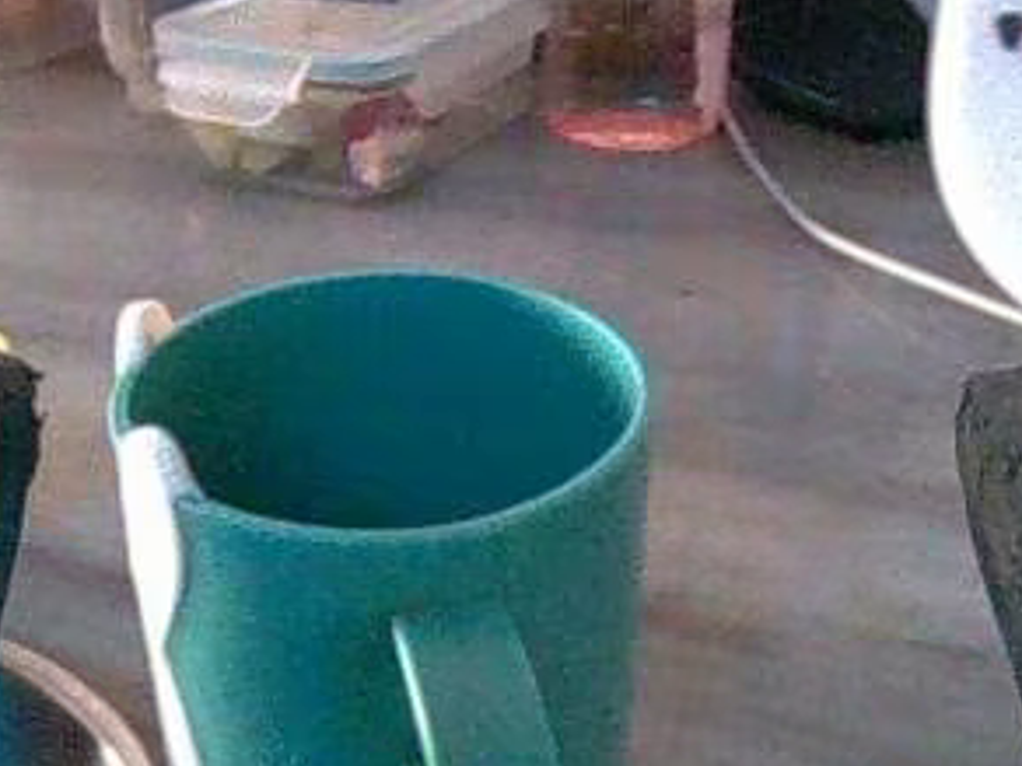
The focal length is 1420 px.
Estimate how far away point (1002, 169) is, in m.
0.381
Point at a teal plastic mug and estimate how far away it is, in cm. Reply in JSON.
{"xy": [379, 466], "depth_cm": 24.8}
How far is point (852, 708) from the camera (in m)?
0.271
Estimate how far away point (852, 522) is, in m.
0.327
